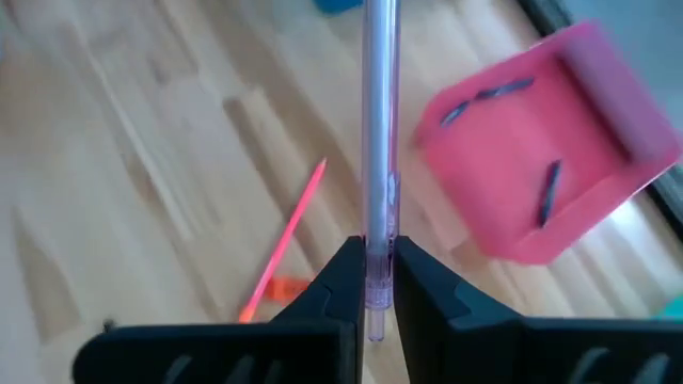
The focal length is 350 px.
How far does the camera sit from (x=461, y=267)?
364mm

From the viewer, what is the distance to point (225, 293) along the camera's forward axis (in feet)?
1.019

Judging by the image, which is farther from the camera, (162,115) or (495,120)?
(495,120)

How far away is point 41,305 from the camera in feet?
0.917

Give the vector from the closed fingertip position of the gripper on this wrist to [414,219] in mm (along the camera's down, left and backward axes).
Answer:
(10, -60, -257)

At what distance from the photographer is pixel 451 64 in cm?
42.4

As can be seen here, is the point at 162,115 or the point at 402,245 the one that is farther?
the point at 162,115

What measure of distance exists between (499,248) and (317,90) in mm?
263

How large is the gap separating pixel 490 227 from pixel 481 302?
0.342 metres

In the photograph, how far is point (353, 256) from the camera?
9.0 centimetres

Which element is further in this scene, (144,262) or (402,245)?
(144,262)

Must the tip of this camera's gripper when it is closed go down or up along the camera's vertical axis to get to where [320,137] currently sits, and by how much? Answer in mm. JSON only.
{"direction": "up", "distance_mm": 77}

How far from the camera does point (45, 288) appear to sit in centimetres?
28.3

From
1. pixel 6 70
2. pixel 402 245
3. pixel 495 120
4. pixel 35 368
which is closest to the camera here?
pixel 402 245

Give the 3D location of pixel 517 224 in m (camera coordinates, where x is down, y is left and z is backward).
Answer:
(0.036, -0.191, -0.389)

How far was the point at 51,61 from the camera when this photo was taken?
327mm

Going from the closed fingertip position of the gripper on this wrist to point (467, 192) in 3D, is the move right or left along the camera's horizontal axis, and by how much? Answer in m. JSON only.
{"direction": "right", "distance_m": 0.124}

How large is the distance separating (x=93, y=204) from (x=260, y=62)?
21.1cm

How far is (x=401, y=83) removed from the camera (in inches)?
15.87

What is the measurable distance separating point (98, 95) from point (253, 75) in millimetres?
147

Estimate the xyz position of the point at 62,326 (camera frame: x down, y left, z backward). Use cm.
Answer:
(10.9, 23.2, -27.9)

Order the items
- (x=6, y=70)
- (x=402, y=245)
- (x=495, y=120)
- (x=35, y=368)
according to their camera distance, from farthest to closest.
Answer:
(x=495, y=120) → (x=6, y=70) → (x=35, y=368) → (x=402, y=245)

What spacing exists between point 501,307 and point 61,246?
0.356 meters

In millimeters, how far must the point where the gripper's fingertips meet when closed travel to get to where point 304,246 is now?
234

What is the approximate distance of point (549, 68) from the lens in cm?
45.1

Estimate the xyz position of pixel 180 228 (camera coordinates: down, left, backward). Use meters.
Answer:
(0.033, 0.152, -0.316)

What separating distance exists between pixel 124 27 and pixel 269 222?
250 millimetres
